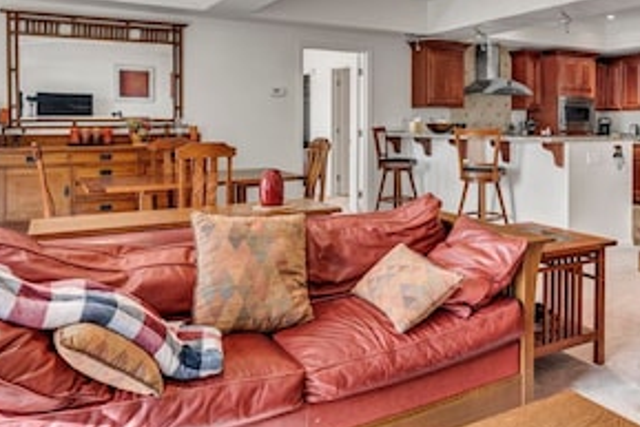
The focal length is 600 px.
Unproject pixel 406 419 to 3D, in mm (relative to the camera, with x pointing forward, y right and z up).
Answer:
(2179, 324, -707)

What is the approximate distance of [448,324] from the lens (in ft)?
7.49

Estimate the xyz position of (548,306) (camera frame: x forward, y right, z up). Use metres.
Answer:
(3.00, 1.19, -0.47)

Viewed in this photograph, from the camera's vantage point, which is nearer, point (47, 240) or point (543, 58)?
point (47, 240)

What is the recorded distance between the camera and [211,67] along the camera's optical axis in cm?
641

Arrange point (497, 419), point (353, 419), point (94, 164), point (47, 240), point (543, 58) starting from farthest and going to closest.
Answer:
point (543, 58) > point (94, 164) > point (47, 240) > point (353, 419) > point (497, 419)

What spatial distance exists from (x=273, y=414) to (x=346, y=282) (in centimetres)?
84

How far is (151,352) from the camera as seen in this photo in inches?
73.7

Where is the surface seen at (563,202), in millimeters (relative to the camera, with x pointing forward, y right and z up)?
(5162, 2232, 100)

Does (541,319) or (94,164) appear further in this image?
(94,164)

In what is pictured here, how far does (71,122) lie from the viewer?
5947mm

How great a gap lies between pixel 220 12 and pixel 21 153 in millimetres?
2126

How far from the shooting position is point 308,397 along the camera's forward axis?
200 centimetres

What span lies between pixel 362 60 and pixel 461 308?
17.7ft

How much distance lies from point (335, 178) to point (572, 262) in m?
6.23

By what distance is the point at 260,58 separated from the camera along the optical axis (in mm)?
6600

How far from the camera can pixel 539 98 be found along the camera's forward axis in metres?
8.04

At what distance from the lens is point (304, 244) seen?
8.29ft

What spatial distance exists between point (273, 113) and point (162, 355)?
200 inches

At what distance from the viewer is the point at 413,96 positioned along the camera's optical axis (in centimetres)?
754

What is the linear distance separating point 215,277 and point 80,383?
1.98ft

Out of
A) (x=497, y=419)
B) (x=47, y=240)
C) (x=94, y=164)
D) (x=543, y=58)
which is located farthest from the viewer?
(x=543, y=58)

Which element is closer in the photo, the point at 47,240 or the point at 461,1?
the point at 47,240
